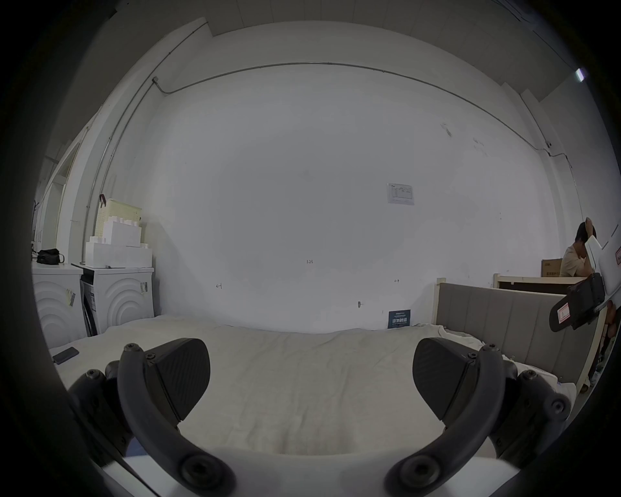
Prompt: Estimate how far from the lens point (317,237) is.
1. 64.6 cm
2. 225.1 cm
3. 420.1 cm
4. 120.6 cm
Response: 4

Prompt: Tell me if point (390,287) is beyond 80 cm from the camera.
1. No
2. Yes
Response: 2

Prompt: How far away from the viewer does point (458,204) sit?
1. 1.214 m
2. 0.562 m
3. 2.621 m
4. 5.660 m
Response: 1

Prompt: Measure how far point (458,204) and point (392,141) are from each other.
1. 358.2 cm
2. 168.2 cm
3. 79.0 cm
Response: 3

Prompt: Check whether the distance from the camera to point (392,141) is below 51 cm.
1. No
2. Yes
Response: 1

